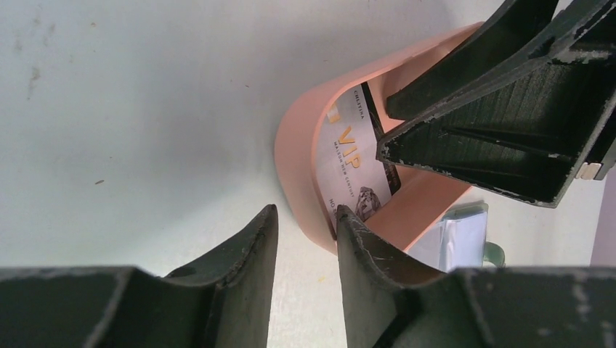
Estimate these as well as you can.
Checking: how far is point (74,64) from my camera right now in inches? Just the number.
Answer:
4.6
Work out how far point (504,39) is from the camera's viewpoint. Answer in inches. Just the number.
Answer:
6.5
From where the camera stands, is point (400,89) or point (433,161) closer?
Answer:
point (433,161)
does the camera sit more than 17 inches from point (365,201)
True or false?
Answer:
False
